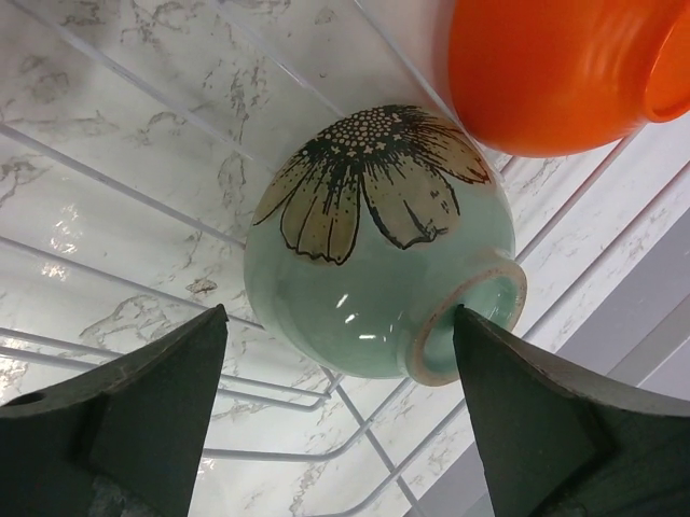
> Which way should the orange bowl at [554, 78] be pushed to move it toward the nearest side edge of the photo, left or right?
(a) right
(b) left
a
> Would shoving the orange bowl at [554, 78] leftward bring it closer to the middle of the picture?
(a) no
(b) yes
b
